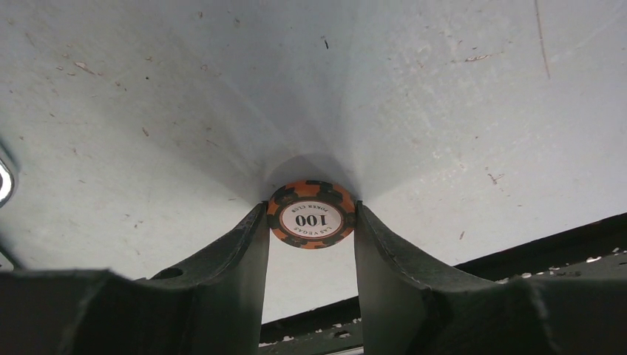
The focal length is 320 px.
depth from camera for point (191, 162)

~13.5 centimeters

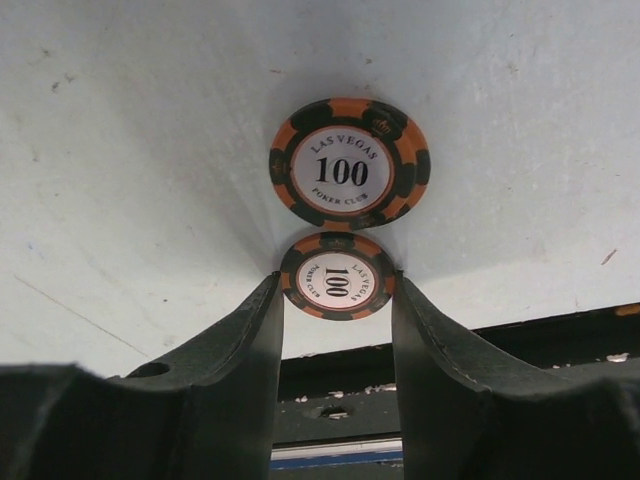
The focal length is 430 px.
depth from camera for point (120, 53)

~10.8 centimeters

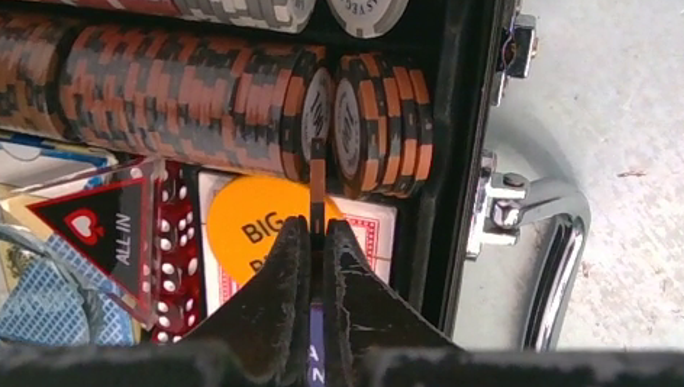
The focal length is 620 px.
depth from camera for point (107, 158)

~20.5 centimeters

